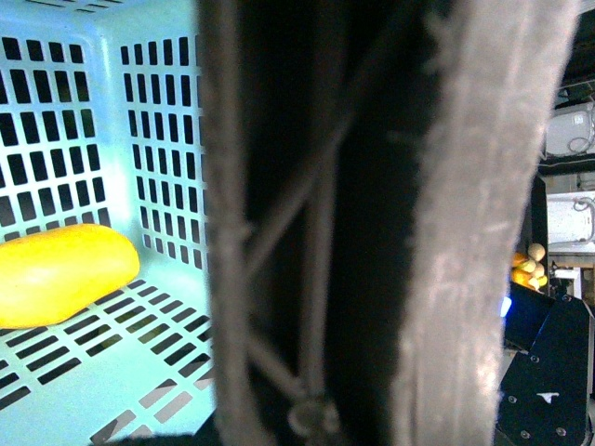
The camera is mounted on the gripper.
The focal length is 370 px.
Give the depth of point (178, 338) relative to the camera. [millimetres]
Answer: roughly 273 mm
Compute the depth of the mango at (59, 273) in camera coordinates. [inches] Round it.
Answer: roughly 10 in
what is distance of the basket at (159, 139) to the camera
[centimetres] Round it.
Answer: roughly 29 cm
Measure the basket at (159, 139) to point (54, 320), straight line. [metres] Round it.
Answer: roughly 0.15 m
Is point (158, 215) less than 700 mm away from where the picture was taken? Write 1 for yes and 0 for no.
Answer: 1
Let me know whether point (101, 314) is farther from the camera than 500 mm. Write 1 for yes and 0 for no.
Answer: 0
